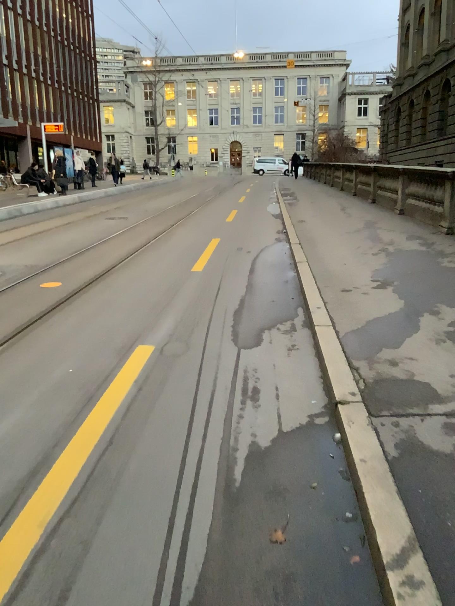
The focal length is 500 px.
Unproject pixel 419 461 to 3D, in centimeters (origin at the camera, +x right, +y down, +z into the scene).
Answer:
(90, 77, 235)

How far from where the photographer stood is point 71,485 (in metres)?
2.40

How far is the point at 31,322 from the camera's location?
16.2 ft

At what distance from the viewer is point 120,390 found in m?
3.38

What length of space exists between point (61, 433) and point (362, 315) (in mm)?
2760

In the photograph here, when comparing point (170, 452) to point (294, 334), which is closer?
point (170, 452)

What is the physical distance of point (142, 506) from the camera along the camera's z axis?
7.35ft

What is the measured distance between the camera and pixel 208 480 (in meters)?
2.42

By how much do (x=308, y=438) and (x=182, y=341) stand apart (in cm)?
181

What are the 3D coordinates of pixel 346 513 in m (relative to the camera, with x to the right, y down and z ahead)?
(0.51, 0.92, 2.14)

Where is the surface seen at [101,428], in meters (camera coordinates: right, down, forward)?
(-0.72, 0.76, 2.91)

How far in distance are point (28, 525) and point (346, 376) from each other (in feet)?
6.78

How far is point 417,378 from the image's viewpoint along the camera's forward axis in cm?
322

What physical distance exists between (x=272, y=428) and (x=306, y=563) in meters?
1.01

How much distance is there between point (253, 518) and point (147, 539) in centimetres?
45

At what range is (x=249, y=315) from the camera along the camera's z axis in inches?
195

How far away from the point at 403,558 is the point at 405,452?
706mm

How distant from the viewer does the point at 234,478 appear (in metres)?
2.43

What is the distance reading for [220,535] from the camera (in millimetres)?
2061
